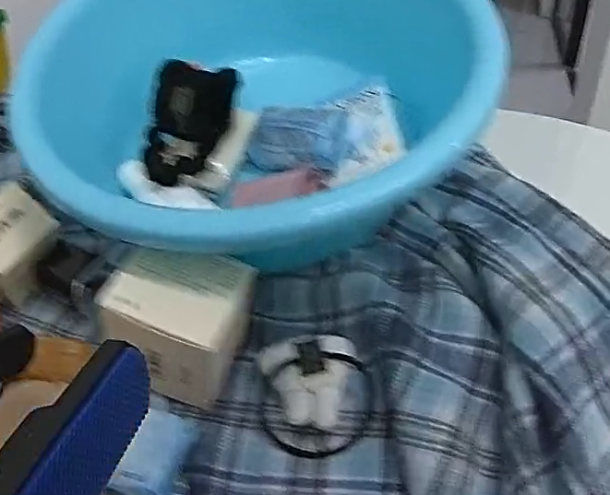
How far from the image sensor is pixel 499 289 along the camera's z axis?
11.49 inches

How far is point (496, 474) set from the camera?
238mm

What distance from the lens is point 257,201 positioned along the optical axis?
359 millimetres

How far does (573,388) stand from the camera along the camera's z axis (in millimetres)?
243

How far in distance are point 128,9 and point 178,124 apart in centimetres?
10.4

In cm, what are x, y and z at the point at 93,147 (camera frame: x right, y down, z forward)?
(-14.6, -6.4, 36.6)

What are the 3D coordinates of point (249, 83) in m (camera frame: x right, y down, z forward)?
(-0.047, -0.132, 0.448)

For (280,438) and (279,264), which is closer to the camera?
(280,438)

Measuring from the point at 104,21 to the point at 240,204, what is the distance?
0.171 metres

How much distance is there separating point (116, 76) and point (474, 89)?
0.849 feet

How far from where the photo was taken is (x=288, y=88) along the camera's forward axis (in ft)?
1.453

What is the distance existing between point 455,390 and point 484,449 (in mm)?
33

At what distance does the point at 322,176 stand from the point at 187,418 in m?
0.170

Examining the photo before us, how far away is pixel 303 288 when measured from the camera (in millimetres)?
334

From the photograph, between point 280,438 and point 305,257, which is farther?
point 305,257

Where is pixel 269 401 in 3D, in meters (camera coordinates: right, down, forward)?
(-0.019, 0.079, 0.286)

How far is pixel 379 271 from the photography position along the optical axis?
0.339 metres

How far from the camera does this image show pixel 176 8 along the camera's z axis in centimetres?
41.1

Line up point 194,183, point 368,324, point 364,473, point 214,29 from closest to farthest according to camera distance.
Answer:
1. point 364,473
2. point 368,324
3. point 194,183
4. point 214,29

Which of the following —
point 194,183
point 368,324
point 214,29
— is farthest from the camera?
point 214,29

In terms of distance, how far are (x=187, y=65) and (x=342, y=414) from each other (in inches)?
10.28

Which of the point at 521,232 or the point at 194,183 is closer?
the point at 521,232

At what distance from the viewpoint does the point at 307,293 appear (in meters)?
0.331
